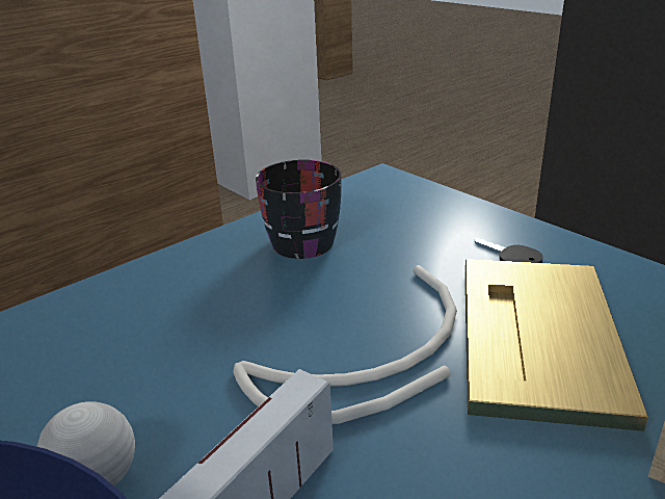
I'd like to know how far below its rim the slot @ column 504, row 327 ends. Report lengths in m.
approx. 0.006 metres

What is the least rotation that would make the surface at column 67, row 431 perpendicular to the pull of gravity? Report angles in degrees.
approx. 23 deg

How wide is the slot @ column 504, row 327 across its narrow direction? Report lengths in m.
approx. 0.015 metres

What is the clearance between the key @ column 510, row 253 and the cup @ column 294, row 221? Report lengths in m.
approx. 0.099 metres

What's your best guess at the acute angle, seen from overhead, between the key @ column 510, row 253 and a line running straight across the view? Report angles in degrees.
approx. 46 deg

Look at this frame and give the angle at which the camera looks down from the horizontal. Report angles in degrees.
approx. 29 deg

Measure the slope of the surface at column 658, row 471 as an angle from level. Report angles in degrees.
approx. 90 deg

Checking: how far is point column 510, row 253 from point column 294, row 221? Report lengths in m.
approx. 0.151 metres

